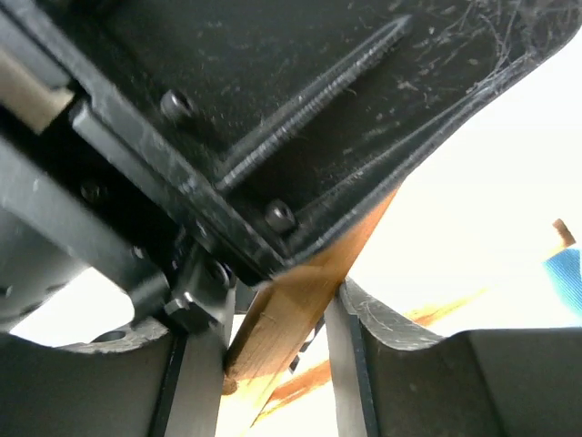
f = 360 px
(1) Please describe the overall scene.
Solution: A close-up view shows a brown, wood-like bar running diagonally between dark gripper fingers at the bottom of the photo. A large black object with ridges and screw-like fittings fills the upper left and top. Behind them is a bright white surface, with orange-brown pieces and part of something blue towards the right.
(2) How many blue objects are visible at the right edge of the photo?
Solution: There is one blue object at the right edge.
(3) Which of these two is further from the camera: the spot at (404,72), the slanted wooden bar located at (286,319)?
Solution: slanted wooden bar located at (286,319)
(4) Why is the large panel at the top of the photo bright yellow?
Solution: It is not yellow; the panel is black.
